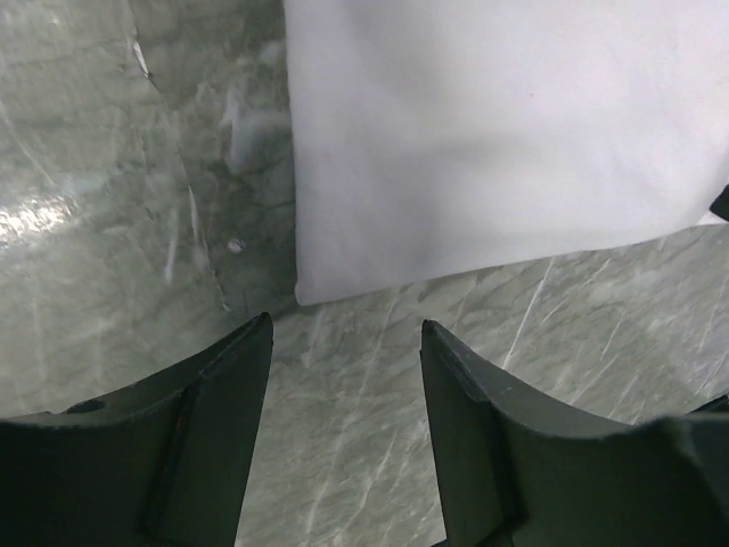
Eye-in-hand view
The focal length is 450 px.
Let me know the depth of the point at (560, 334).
9.1 inches

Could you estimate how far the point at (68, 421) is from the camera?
2.4 inches

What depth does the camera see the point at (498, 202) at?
6.7 inches

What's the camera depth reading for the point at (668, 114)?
7.1 inches

